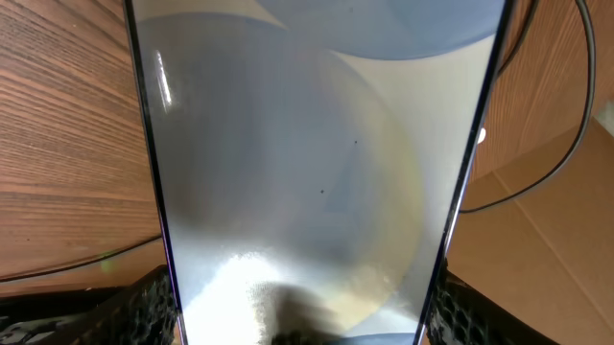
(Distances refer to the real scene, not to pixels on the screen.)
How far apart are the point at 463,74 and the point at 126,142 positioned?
20.3cm

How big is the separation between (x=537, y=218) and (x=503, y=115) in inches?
13.95

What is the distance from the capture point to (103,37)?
5.55 inches

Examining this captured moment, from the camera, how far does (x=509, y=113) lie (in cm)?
43.3

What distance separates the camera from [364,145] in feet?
0.229

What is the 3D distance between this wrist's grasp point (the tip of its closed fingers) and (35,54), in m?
0.152

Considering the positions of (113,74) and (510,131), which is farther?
(510,131)

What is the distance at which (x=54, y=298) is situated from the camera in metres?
0.345

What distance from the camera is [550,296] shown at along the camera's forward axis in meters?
0.613

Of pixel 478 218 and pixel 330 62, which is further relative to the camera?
pixel 478 218

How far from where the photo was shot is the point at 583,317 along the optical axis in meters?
0.584

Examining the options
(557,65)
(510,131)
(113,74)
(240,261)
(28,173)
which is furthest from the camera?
(510,131)

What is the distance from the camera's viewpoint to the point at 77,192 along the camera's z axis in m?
0.222

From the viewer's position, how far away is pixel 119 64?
15.4 cm

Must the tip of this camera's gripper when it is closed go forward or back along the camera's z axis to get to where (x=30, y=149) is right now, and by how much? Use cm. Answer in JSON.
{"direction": "forward", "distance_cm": 8.1}

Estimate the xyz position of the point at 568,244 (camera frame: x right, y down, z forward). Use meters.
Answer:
(0.520, 0.144, 0.616)

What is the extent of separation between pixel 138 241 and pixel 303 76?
0.329 meters

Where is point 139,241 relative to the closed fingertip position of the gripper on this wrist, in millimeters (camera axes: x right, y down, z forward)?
(-175, 37, 228)

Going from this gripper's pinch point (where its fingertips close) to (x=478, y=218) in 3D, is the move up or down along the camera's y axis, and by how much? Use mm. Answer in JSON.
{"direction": "down", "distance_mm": 68}

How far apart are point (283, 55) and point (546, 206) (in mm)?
776

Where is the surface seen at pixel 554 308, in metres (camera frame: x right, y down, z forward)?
(0.485, 0.266, 0.606)

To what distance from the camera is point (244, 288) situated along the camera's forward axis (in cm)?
8.6

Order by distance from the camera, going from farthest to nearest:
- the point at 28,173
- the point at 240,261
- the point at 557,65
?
the point at 557,65 > the point at 28,173 > the point at 240,261

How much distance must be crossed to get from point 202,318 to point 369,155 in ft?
0.220

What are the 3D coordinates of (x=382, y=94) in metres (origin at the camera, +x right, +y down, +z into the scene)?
(0.016, -0.016, 0.065)

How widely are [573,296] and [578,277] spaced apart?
38 mm

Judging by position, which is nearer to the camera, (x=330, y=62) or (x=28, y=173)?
(x=330, y=62)
